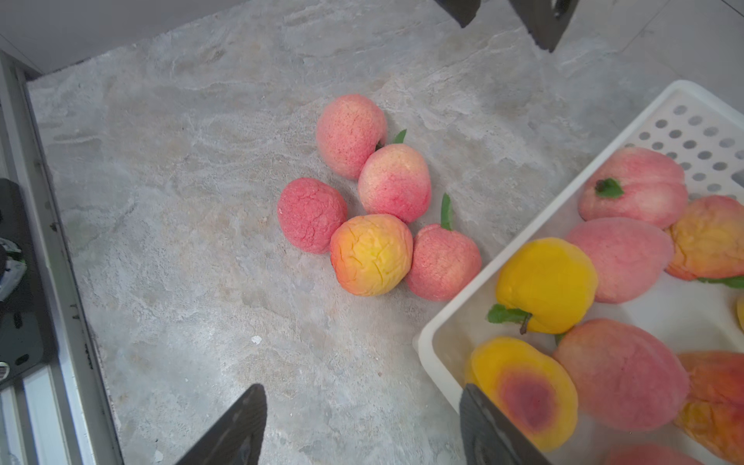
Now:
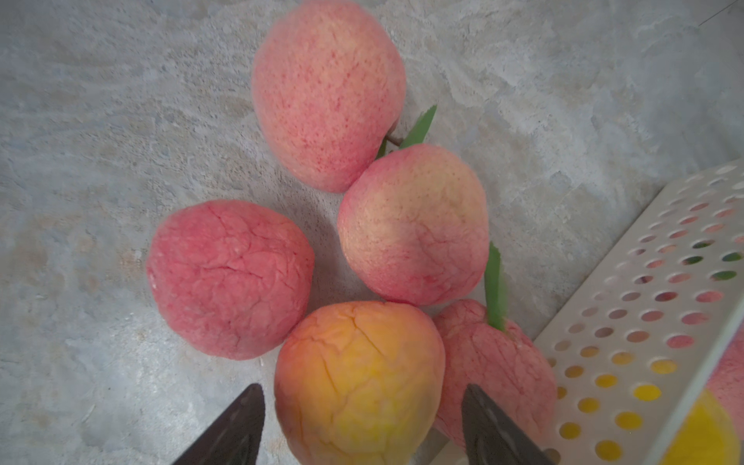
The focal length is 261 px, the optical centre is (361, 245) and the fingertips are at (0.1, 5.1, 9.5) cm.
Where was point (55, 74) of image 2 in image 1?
[232, 147]
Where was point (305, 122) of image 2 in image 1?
[338, 141]
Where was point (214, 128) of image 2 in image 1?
[298, 160]
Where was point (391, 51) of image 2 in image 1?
[374, 108]
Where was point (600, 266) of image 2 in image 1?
[543, 212]
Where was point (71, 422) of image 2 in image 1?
[238, 293]
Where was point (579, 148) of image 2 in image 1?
[520, 142]
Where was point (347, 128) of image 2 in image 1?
[356, 141]
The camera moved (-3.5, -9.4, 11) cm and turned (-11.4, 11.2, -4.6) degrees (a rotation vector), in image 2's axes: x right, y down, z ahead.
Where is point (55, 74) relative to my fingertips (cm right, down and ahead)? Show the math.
Same point in image 1: (232, 147)
Lens distortion: small
With the camera's turn undone = (232, 147) rotated by (11.4, -11.2, 4.6) degrees = (153, 47)
Disparity in x = 153 - 55 = 98 px
Pixels from centre = 153 - 361 = -208 px
Depth = (focal length × move right - pixels from centre × move ahead) / disparity = (261 × (-3.5) - (-208) × 11) / 98 = (-913.5 - (-2288)) / 98 = 1374.5 / 98 = 14.0 cm
Right of the camera ≈ -16.4 cm
Down from the camera ≈ -8.6 cm
From the fingertips = (right, down, depth) - fingertips = (-16.4, -8.6, 14.0) - (0.1, 5.1, 9.5) = (-16.5, -13.7, 4.5) cm
Between the fingers? no
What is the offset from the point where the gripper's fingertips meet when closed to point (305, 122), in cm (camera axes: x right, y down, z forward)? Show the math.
Same point in image 1: (338, 141)
Lens distortion: small, but non-square pixels can throw off triangulation
Estimated depth ≈ 10.4 cm
Right of the camera ≈ -2.2 cm
Down from the camera ≈ -4.6 cm
From the fingertips = (right, down, depth) - fingertips = (-2.2, -4.6, 10.4) - (0.1, 5.1, 9.5) = (-2.3, -9.7, 0.9) cm
Between the fingers? no
